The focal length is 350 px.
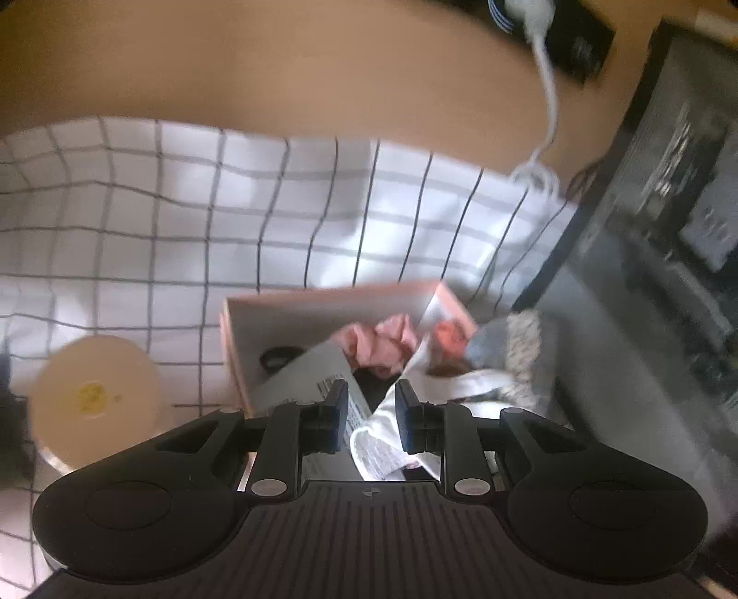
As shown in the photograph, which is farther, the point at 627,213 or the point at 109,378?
the point at 627,213

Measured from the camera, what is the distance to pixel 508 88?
262 mm

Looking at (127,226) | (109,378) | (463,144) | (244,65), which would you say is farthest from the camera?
(463,144)

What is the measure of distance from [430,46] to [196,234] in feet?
0.81

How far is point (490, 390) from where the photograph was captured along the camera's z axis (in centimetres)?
23.4

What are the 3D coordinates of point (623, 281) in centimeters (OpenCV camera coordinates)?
(23.1, -2.1, 25.5)

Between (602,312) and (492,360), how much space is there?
0.446 ft

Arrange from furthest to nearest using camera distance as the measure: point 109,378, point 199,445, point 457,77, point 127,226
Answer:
point 457,77 > point 127,226 > point 109,378 > point 199,445

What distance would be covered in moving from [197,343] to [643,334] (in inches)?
15.16

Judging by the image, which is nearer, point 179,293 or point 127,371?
point 127,371

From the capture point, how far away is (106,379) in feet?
0.39

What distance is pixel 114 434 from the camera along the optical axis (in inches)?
4.15

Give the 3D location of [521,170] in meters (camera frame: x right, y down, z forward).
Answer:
(0.146, -0.130, 0.296)

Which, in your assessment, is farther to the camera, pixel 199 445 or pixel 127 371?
pixel 127 371

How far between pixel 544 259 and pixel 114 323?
41.2cm

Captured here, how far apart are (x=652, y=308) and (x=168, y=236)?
0.41 meters

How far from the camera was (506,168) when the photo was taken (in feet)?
1.06

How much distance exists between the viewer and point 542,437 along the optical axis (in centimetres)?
7.9

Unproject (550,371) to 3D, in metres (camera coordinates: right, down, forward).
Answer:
(0.135, 0.051, 0.233)

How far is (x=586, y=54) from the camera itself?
0.23 metres

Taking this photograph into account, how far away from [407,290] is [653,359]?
236 millimetres

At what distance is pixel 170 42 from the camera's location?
0.537 feet

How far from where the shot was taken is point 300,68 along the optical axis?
0.21m
